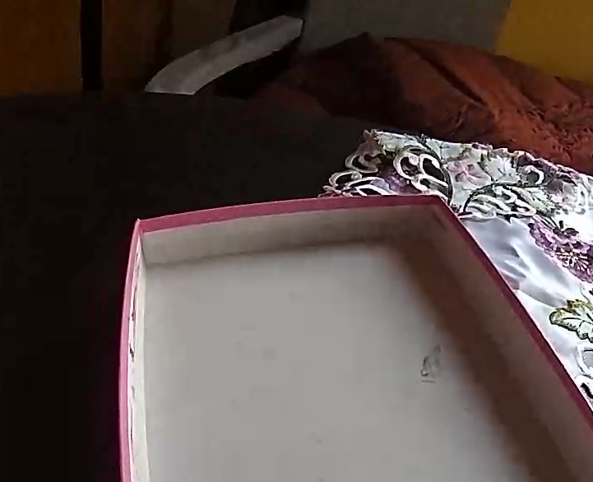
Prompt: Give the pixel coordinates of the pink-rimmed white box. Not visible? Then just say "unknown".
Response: 271,390

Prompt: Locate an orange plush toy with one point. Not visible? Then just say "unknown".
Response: unknown

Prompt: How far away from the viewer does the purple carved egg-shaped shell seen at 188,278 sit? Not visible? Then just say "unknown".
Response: unknown

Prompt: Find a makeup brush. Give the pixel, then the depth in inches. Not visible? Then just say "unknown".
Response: unknown

